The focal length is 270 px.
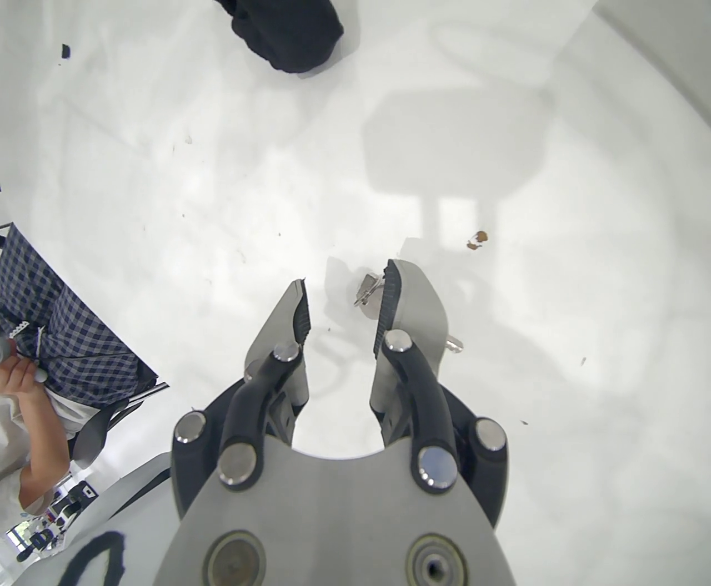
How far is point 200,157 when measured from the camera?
16.3 centimetres

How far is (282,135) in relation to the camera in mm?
139

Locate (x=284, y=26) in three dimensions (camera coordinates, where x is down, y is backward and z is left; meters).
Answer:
(-0.092, -0.090, 0.022)

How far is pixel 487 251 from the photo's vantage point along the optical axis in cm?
12.1

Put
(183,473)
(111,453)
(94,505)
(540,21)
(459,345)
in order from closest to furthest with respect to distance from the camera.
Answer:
1. (183,473)
2. (540,21)
3. (459,345)
4. (94,505)
5. (111,453)

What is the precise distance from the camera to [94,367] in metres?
0.50

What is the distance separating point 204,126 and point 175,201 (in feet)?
0.19

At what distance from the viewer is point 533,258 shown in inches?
4.53

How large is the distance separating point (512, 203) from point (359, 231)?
0.238 ft

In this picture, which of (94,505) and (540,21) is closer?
(540,21)

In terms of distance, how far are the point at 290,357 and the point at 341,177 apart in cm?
9.4

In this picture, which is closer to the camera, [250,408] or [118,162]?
[250,408]

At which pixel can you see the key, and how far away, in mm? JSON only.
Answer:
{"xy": [368, 291], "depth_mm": 148}

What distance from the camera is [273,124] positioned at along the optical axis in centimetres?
13.8

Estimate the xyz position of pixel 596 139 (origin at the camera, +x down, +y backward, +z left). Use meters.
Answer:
(-0.055, -0.092, -0.097)

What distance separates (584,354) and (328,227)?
0.475ft

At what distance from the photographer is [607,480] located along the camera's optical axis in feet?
0.45

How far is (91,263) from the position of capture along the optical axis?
258 millimetres
